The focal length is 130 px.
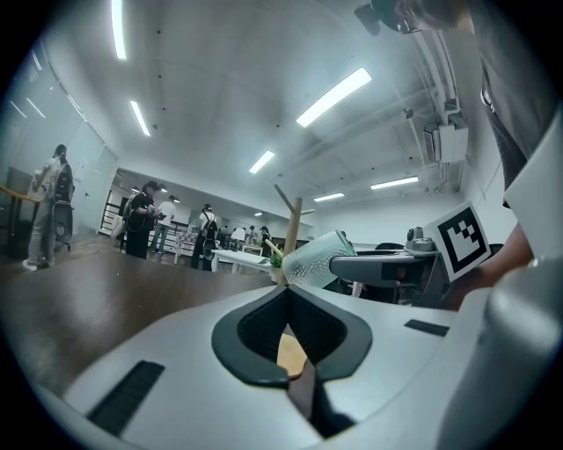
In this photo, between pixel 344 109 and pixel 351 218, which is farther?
pixel 351 218

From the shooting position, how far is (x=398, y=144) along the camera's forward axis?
2.146 metres

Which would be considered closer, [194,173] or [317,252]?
[317,252]

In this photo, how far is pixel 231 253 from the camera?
1711 millimetres

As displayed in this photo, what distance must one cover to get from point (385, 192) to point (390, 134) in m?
2.364

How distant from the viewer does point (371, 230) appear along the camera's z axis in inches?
162.49

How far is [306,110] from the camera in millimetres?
1540

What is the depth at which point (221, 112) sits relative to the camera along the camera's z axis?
2.449m

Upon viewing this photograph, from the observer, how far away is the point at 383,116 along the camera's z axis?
171.4 cm

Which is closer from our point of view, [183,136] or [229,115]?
[229,115]

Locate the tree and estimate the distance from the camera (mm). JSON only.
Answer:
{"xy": [289, 231], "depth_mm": 258}

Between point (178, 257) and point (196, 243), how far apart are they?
1.291 meters

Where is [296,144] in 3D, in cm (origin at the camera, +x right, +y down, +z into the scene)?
(33.5, -204.8, 322.3)

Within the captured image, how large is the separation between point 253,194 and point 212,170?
5.571 feet

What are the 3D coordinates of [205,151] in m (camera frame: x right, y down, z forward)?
(-2.578, -2.330, 3.740)

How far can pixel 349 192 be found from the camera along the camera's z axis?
457.6 centimetres

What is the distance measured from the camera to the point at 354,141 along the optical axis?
2.576m

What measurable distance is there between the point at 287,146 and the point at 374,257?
384.5 centimetres
